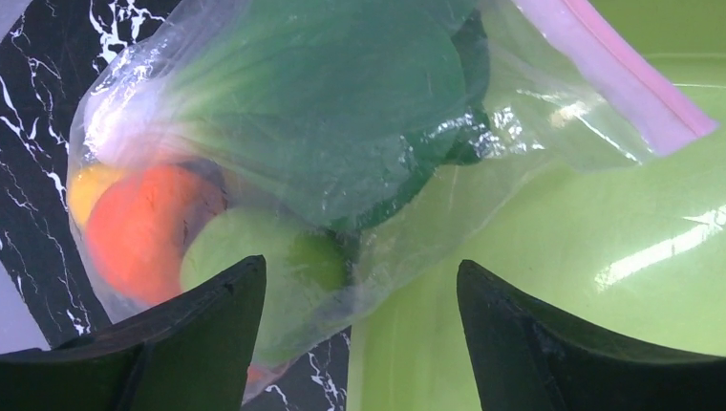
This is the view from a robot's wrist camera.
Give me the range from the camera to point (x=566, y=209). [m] Roughly 0.238 meters
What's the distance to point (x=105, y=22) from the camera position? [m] Roughly 0.333 meters
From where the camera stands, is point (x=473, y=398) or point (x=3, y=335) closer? Point (x=473, y=398)
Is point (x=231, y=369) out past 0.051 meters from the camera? Yes
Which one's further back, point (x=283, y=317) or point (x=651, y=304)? Point (x=651, y=304)
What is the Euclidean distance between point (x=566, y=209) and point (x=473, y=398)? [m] Roughly 0.136 meters
